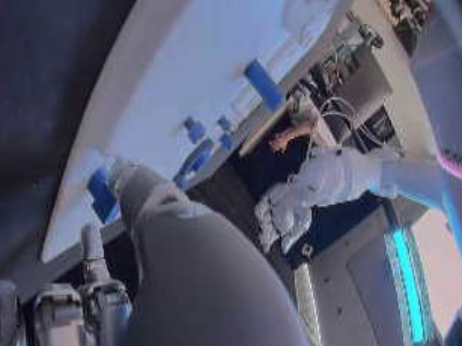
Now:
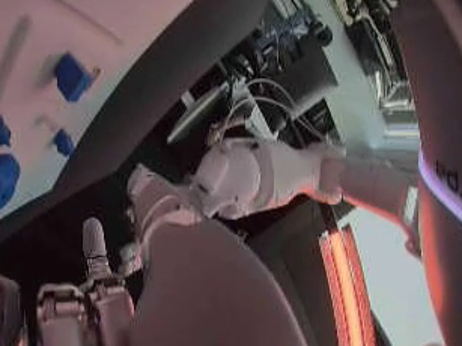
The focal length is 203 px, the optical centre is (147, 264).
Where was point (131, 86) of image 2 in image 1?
[257, 109]
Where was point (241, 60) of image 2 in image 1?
[307, 78]
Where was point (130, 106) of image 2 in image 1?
[249, 121]
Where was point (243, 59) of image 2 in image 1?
[312, 80]
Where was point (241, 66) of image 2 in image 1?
[307, 83]
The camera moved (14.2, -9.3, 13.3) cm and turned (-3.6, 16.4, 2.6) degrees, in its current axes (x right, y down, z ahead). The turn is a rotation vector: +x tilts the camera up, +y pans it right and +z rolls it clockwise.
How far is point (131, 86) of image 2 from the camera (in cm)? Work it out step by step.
In image 1: (257, 109)
Lens distortion: too large to triangulate
Estimated depth ≈ 25.7 cm
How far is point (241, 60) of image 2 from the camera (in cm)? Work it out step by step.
In image 1: (307, 78)
Lens distortion: too large to triangulate
Estimated depth ≈ 53.8 cm
